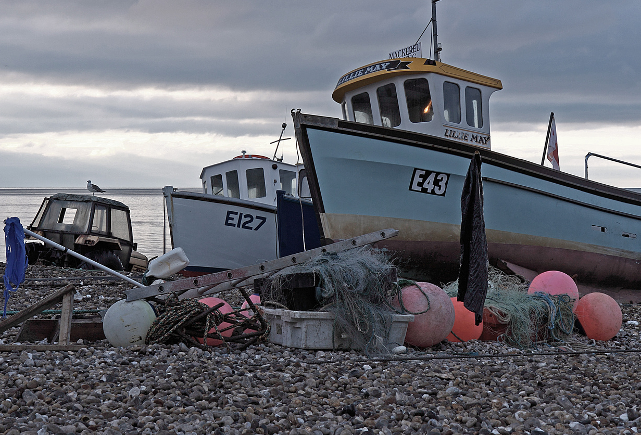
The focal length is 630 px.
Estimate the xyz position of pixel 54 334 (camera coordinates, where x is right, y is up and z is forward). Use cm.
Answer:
(-228, -100, 555)

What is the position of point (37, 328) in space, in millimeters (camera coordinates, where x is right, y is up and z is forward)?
(-2453, -962, 5611)

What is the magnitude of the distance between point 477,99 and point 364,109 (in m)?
1.95

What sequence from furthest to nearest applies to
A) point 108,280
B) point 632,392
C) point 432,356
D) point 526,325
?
point 108,280, point 526,325, point 432,356, point 632,392

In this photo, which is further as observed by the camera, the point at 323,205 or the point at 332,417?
the point at 323,205

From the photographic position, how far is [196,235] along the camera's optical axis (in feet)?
40.0

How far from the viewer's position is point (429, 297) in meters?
5.48

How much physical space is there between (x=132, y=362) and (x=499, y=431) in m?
2.61

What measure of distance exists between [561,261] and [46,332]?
7.45 metres

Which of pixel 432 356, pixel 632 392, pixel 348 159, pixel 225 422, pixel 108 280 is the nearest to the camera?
pixel 225 422

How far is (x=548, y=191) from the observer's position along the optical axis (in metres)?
9.44

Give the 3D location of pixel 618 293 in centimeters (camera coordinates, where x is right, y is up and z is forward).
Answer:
(527, -135, 1081)

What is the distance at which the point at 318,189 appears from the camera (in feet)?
28.8

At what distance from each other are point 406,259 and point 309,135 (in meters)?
2.30

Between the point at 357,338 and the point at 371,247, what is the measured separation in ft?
7.25

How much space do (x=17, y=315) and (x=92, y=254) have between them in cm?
1034

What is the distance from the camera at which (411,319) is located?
530 centimetres

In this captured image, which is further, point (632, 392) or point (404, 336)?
point (404, 336)

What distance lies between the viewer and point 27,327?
5.52 meters

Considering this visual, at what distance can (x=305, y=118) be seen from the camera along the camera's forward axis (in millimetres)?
8531

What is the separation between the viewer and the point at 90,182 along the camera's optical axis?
1790cm

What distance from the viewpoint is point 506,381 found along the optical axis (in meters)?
4.19

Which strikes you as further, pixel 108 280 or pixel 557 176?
pixel 108 280
